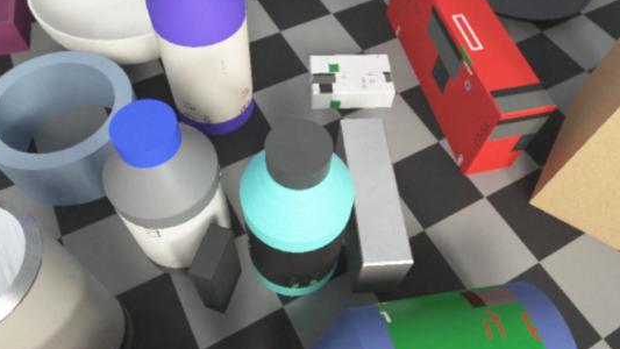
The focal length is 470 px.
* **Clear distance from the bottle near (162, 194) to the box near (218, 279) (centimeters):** 0.5
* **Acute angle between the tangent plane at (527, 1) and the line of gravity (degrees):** 90
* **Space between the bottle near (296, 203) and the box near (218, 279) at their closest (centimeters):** 0.7
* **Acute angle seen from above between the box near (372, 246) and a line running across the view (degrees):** 85
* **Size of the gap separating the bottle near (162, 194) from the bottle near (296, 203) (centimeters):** 1.4
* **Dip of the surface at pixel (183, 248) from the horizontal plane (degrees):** 90
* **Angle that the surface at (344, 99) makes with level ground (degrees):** 89
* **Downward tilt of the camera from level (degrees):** 60
